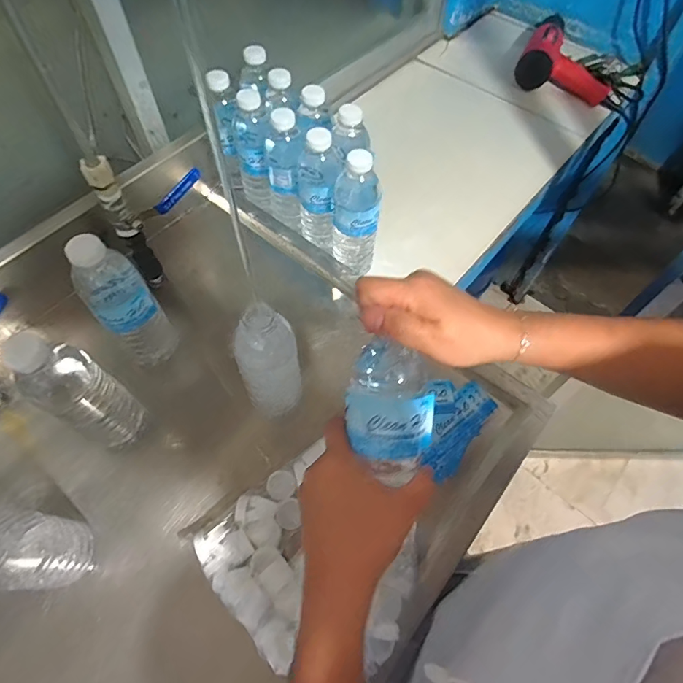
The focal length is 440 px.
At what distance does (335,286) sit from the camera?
2.106 feet

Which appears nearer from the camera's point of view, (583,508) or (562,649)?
(562,649)

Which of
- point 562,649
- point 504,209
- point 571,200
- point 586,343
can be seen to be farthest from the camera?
point 571,200

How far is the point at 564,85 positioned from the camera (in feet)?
3.045

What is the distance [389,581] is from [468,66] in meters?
1.016

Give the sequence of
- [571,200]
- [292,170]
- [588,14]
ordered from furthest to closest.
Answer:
[571,200]
[588,14]
[292,170]

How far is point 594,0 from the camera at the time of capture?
3.142ft

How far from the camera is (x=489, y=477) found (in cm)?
52.2

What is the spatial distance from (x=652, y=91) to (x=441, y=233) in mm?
651

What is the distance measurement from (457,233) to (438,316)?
51.5cm

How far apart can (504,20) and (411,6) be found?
0.227 meters

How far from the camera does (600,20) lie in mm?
972

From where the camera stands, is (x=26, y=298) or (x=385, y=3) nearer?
(x=26, y=298)

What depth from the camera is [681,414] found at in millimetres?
359

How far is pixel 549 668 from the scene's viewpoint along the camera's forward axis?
0.220 m

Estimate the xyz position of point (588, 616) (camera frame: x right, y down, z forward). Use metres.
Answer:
(0.128, 0.142, 0.228)

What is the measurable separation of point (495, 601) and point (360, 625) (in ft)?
0.386

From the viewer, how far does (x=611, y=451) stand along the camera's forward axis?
4.794ft

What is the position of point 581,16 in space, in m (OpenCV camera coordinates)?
(0.541, -0.731, 0.991)

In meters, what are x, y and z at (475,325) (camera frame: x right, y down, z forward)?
(0.097, -0.011, 0.319)

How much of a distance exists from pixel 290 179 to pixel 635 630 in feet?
1.909

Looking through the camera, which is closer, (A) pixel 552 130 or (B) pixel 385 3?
(A) pixel 552 130

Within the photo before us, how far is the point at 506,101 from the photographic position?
0.920 meters
